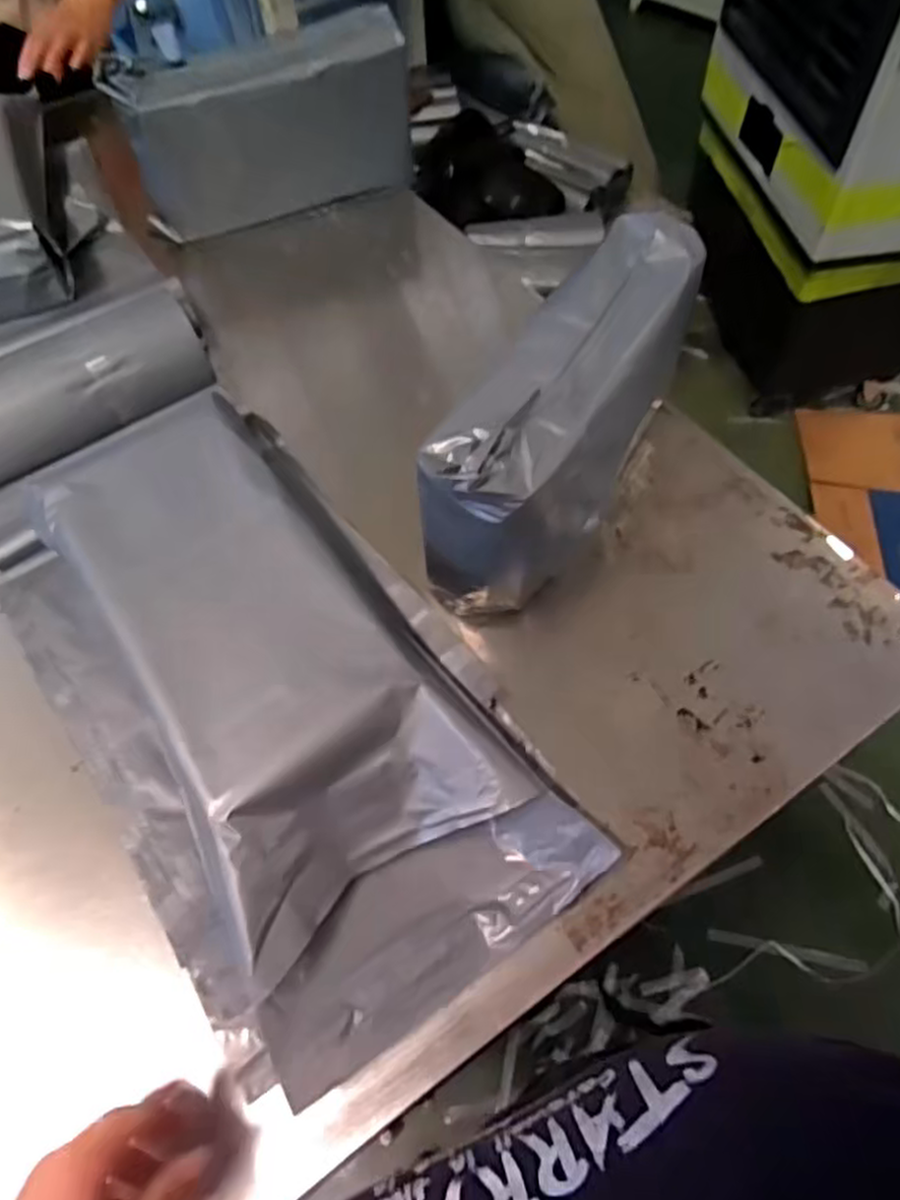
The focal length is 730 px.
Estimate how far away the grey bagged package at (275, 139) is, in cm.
89.0
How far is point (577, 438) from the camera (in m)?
0.55
